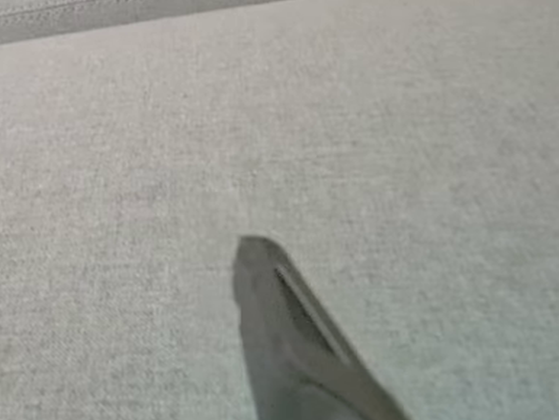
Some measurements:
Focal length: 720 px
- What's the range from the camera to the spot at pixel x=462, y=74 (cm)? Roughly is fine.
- 26 cm.
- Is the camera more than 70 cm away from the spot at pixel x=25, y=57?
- No.
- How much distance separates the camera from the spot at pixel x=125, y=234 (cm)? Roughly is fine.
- 20 cm.
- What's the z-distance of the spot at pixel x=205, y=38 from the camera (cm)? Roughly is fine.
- 32 cm.
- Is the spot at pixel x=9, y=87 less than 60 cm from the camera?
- Yes.
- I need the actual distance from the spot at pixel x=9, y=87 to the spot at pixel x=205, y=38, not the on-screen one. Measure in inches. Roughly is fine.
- 3 in.
